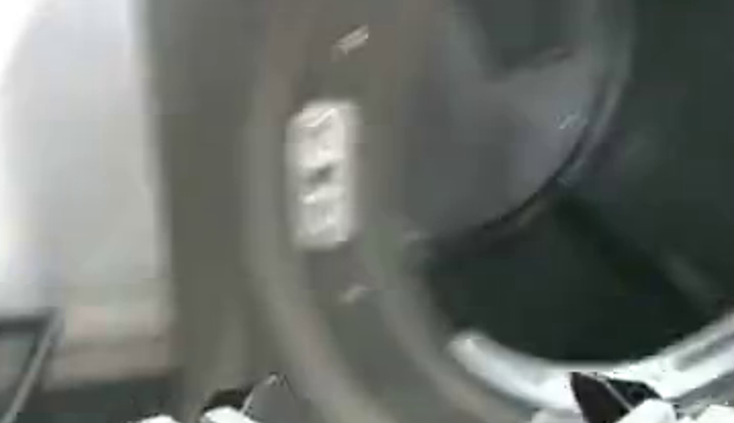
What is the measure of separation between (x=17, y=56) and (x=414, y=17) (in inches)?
33.53

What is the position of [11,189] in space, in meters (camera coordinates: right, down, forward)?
(-0.540, -0.033, 1.055)

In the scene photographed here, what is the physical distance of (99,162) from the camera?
107.9 cm

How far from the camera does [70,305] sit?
44.30 inches

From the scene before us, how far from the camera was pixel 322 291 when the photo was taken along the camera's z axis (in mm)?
400

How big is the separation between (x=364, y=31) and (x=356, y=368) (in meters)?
0.200

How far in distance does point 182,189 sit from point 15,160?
0.775m

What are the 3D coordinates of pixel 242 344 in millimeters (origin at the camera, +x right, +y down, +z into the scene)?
(-76, 82, 419)

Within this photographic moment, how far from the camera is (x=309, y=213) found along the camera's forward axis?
15.15 inches

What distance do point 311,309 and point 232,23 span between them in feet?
0.545

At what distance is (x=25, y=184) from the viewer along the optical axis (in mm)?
1059

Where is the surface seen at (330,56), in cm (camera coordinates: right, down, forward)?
(-1.9, -8.2, 36.3)

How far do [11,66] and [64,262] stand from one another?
309 millimetres

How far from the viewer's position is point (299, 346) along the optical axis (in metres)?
0.406

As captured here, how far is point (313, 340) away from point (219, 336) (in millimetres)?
62

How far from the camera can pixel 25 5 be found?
3.286 feet

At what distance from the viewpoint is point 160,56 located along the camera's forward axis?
379 millimetres

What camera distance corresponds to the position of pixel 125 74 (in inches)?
41.74
